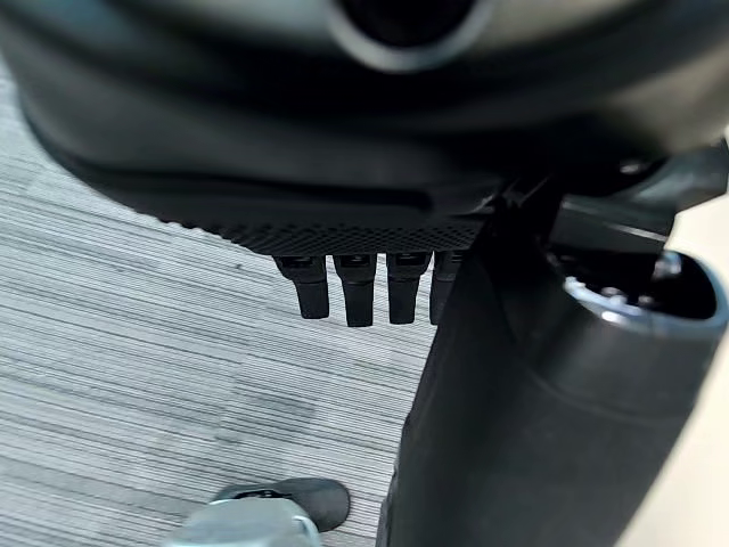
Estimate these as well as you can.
The camera depth at the point at (x=154, y=309) is 56.8 cm.
Seen from the camera, the point at (x=181, y=176) lies at a depth of 5.7 cm.
The distance separating the point at (x=85, y=335) and the point at (x=305, y=252) is roughly 64.1 cm.
